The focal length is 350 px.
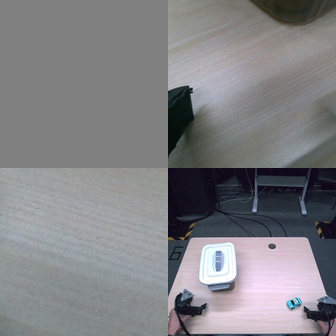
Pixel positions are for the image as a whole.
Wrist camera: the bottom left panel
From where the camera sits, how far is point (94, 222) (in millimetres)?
118

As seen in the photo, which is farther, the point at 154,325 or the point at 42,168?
the point at 42,168

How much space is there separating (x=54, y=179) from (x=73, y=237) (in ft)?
0.085

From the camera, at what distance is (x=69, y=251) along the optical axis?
112mm

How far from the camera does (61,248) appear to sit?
11.3 centimetres

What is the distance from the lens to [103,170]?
0.130 metres

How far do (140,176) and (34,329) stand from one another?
0.221 ft

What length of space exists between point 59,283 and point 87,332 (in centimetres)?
1.8

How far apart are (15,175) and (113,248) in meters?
0.047

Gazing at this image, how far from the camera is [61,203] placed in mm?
122

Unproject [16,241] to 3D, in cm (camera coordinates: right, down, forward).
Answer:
(-2.2, -0.3, 11.5)

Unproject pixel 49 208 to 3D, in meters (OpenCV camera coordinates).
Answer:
(-0.012, -0.015, 0.121)

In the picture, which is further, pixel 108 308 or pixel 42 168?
pixel 42 168

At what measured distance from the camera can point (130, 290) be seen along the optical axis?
0.105m

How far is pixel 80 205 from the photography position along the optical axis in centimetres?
12.2

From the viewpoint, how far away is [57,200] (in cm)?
12.3

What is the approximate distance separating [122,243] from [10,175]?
0.050 m

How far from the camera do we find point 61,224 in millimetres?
118

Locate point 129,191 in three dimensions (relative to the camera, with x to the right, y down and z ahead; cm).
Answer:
(1.6, -2.2, 12.5)

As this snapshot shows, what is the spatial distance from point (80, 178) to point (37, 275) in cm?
4.2

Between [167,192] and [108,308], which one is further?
[167,192]
